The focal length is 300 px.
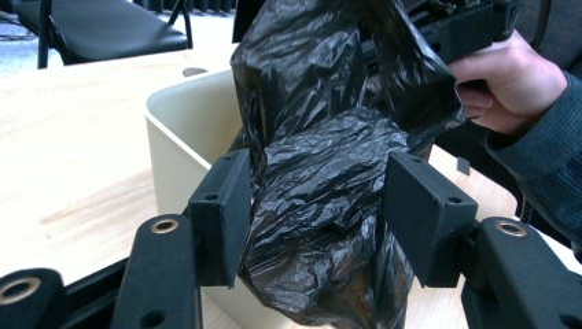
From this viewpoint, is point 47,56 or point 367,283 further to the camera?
point 47,56

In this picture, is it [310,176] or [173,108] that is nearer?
[310,176]

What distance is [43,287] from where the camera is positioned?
5.2 centimetres

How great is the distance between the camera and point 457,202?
0.074 meters

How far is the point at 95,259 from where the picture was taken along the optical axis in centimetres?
24.2

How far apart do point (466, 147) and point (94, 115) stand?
1.294 m

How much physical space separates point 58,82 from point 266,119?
1.241 feet

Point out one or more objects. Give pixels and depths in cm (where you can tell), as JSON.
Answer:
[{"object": "bin wall", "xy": [179, 137]}, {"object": "bag", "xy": [323, 170], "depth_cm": 15.4}]

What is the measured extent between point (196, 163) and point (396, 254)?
0.114 m

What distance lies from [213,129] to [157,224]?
0.630ft

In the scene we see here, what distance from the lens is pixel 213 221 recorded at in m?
0.073

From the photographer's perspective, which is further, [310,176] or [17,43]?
[17,43]

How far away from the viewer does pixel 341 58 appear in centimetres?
17.4

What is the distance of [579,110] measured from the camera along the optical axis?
0.782 ft

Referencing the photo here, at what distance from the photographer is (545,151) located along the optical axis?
24.9 centimetres

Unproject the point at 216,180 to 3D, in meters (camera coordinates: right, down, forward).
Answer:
(-0.021, 0.004, 0.084)

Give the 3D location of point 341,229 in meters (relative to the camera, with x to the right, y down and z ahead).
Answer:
(0.024, 0.031, 0.145)

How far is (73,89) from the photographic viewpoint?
38.8 cm
